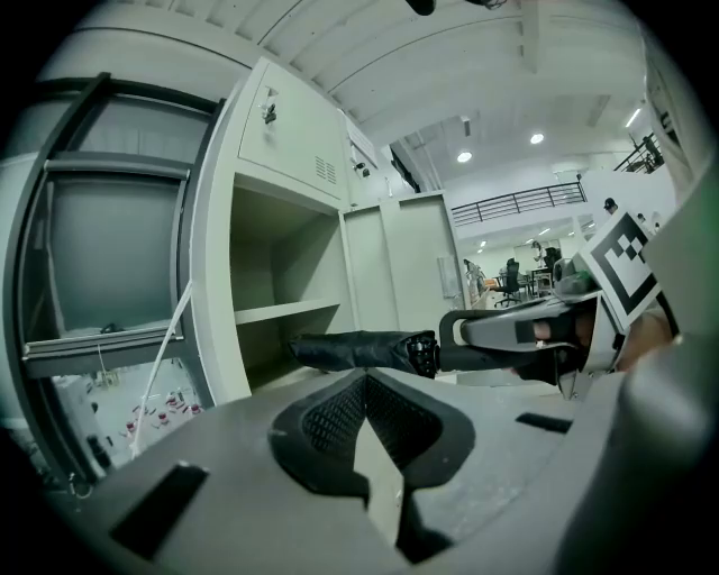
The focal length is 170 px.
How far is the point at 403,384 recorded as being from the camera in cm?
8.2

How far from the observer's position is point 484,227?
5.15 metres

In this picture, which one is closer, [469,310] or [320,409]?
[320,409]

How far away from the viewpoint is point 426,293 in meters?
0.36

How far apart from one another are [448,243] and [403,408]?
1.191 feet

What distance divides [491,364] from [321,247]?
443mm

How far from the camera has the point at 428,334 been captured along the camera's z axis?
180 mm

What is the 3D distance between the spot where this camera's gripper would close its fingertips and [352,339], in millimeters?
115

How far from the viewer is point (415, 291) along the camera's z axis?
36.0cm

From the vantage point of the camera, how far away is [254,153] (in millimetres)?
219

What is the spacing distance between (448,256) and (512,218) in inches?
278.55

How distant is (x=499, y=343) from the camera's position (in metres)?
0.12

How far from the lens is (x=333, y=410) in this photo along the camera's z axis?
0.07 m

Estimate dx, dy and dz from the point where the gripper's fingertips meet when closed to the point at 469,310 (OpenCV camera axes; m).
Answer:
(0.110, -0.027, 0.057)

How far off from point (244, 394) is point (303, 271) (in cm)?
39.0

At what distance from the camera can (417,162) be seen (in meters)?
4.20

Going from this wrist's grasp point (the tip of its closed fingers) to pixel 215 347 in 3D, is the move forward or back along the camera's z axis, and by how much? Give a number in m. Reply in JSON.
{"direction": "forward", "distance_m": 0.046}

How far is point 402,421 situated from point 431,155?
6.09 metres

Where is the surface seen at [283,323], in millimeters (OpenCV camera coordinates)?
(-293, 141, 603)

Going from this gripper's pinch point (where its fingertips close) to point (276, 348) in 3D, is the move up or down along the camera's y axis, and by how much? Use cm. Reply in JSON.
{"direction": "down", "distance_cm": 19.1}

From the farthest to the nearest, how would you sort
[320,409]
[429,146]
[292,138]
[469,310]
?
[429,146] > [292,138] > [469,310] > [320,409]

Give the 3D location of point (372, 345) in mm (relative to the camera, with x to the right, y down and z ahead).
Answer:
(13, 70, 196)

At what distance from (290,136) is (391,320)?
18.43 inches

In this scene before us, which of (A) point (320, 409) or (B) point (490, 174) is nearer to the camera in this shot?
(A) point (320, 409)

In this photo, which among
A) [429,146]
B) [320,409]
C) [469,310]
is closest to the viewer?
[320,409]

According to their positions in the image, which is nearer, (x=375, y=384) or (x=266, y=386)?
(x=375, y=384)

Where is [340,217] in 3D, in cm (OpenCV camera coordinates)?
(-4.8, -16.6, 38.7)
